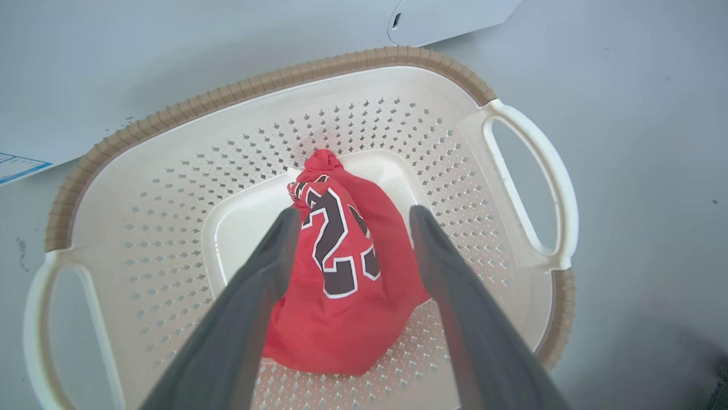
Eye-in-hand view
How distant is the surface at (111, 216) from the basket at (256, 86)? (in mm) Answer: 129 mm
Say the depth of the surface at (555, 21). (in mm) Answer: 362 mm
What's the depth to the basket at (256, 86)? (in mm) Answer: 184 mm
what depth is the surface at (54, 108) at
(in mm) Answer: 219 mm
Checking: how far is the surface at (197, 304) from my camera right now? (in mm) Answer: 247 mm
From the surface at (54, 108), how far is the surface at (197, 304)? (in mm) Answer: 203 mm
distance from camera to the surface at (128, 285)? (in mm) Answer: 188 mm
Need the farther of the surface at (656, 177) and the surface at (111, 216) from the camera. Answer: the surface at (656, 177)
